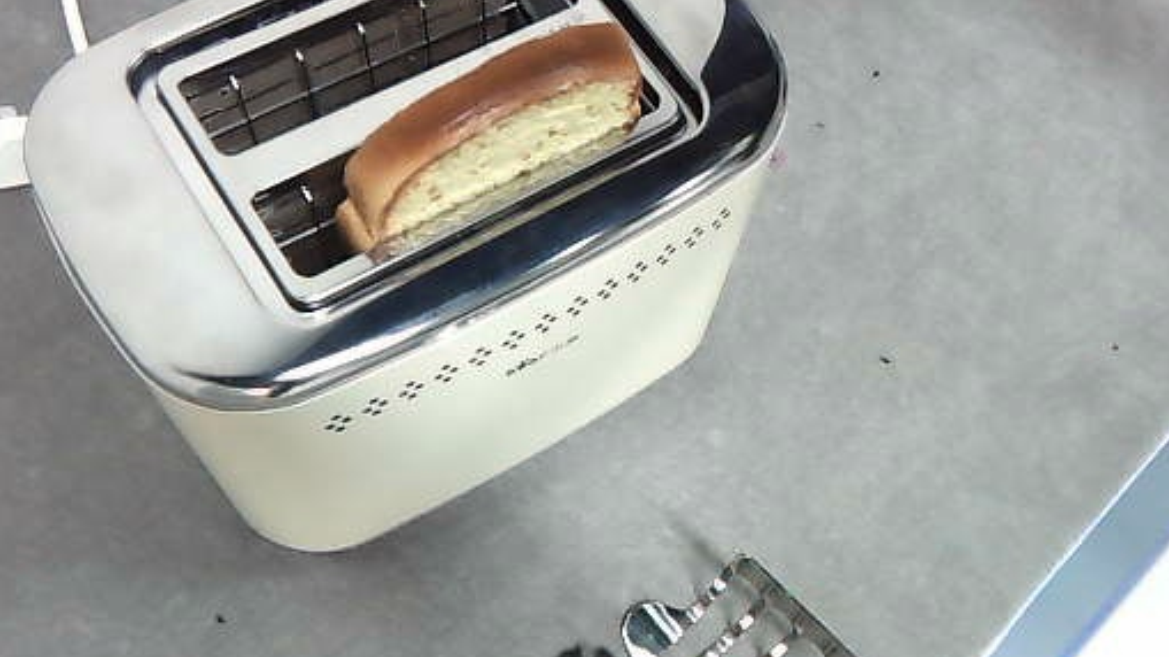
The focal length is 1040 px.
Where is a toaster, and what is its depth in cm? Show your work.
Position in the image: (350, 389)
Edges: (120, 347), (761, 27)
Size in pixels = √((761 - 120)² + (347 - 27)²) = 716 px
Real size ≈ 24.3 cm
Distance = focal length × real size / size in pixels = 1040 × 24.3 / 716 = 35.3 cm
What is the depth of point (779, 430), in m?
0.517
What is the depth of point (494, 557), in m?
0.483
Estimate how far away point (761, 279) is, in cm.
54.7
